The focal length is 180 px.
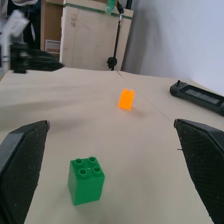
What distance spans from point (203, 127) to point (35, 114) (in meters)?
0.328

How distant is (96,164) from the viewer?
21.7 centimetres

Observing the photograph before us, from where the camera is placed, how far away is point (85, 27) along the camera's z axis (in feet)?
3.603

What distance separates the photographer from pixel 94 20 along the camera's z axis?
43.15 inches

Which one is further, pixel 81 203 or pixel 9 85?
pixel 9 85

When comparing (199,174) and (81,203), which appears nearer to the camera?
(199,174)

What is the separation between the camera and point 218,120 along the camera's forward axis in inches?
20.46

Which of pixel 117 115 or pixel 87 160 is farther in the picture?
pixel 117 115

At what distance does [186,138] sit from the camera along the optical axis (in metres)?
0.092

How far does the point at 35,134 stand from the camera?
82mm

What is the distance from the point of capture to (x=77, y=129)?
337 millimetres

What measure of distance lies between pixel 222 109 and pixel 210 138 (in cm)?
55.1

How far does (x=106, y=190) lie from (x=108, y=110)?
0.226 m

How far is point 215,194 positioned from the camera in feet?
0.232

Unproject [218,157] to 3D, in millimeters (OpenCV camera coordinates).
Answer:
(39, 17, 69)

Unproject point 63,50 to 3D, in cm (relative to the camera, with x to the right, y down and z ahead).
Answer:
(-30.1, -37.9, 111.9)

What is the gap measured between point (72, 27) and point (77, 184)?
1.070 meters
